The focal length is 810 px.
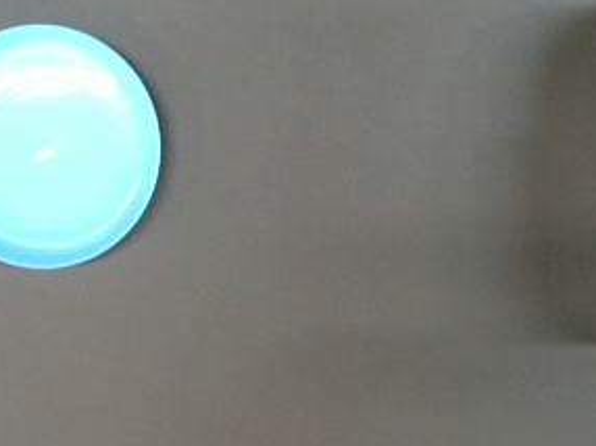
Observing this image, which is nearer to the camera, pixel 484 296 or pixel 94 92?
pixel 94 92

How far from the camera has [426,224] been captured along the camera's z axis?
0.653 m

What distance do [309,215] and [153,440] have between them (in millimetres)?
224

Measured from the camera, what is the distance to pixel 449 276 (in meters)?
0.659

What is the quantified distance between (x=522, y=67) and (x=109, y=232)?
33.7 cm

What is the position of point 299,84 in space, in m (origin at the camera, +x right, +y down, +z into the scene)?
(-0.001, -0.106, 0.631)

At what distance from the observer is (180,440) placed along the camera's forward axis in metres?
0.651

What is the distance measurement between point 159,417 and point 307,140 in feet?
0.829

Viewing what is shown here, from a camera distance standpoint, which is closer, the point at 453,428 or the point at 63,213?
the point at 63,213

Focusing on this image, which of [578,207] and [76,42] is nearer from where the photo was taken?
[76,42]

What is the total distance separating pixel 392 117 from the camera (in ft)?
2.104

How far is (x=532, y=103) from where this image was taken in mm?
651

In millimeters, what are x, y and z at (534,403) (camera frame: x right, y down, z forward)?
(186, 145, 676)

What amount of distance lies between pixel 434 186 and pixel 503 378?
164mm

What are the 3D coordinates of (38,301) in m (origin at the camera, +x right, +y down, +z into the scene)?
(-0.209, 0.063, 0.628)

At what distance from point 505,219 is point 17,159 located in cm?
38.2

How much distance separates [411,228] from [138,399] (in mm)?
257

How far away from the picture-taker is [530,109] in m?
0.651

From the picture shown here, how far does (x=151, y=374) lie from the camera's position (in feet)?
2.110

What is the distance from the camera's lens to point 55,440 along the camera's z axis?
2.103 feet

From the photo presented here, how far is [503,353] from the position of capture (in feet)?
2.197
